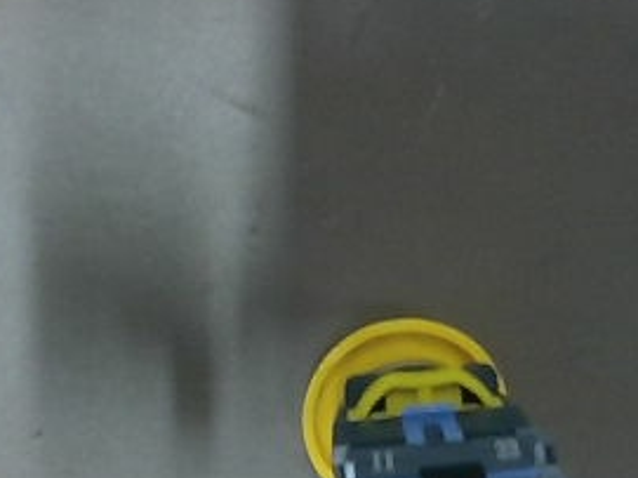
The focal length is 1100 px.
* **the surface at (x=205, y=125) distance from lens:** 203 mm
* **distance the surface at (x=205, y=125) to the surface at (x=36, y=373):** 58 mm
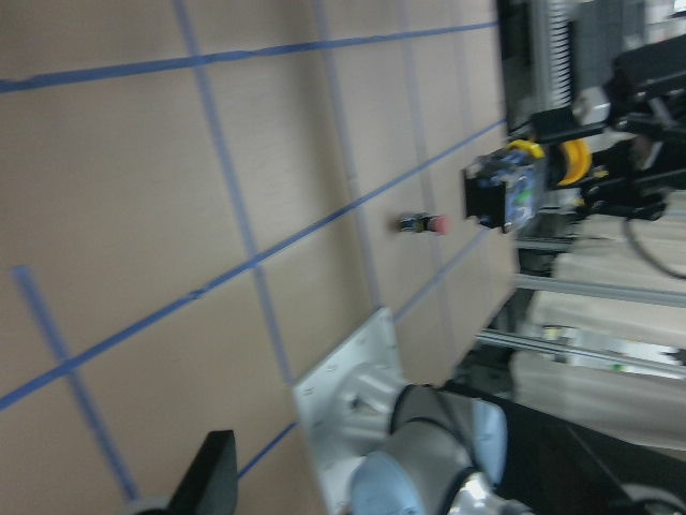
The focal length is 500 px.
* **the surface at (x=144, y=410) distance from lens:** 512 mm
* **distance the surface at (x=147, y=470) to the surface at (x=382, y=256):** 474 mm
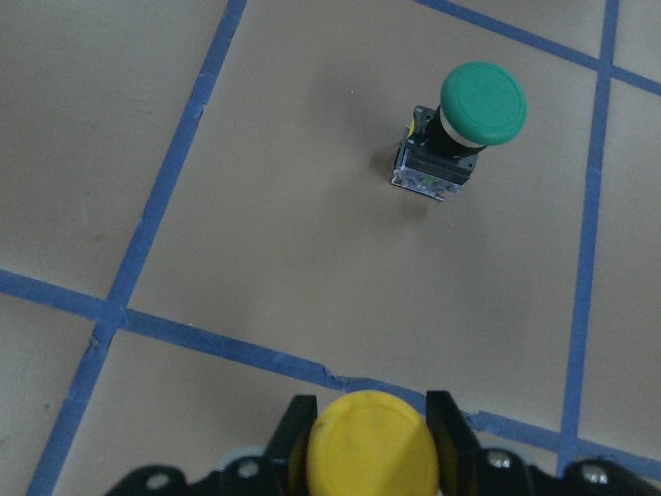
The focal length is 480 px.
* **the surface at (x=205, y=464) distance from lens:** 218 mm
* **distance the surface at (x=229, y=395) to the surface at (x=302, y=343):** 42 mm
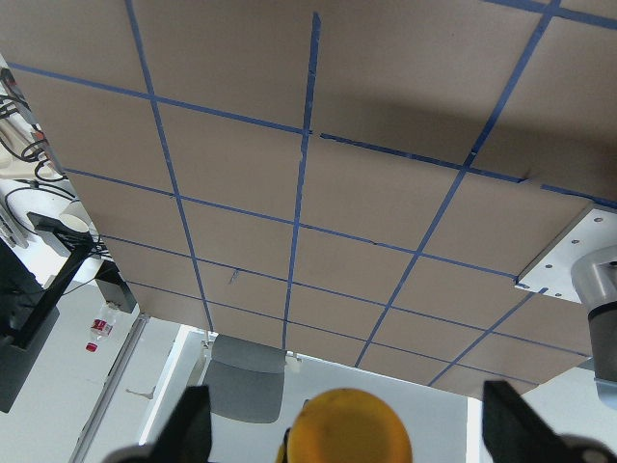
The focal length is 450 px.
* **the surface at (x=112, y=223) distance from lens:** 1001 mm
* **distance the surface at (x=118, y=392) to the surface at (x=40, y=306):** 352 mm
